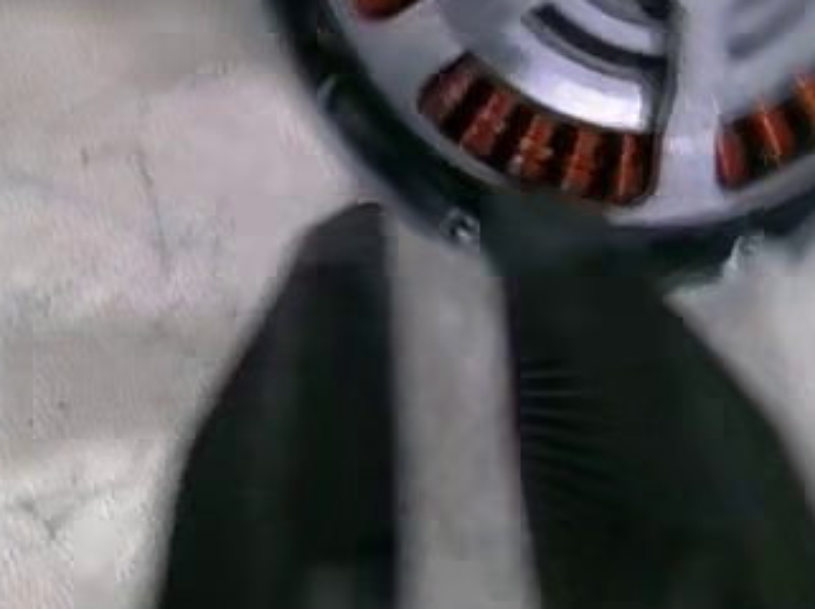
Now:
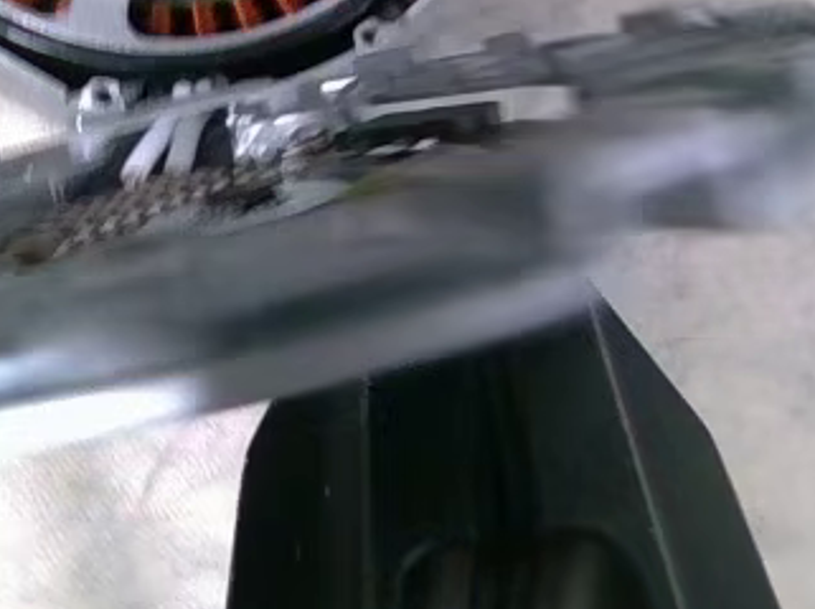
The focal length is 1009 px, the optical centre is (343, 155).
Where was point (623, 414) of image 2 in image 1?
on the gripper
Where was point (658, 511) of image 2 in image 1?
on the gripper
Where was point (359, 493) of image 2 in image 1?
on the gripper
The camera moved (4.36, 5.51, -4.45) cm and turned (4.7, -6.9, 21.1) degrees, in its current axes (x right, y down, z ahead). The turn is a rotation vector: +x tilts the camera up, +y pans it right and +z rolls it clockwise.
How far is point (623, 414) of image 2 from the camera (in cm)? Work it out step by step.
In image 1: it moves with the camera, so can't triangulate
Depth ≈ 6.7 cm
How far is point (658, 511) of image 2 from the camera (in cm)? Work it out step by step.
In image 1: it moves with the camera, so can't triangulate
Depth ≈ 6.1 cm
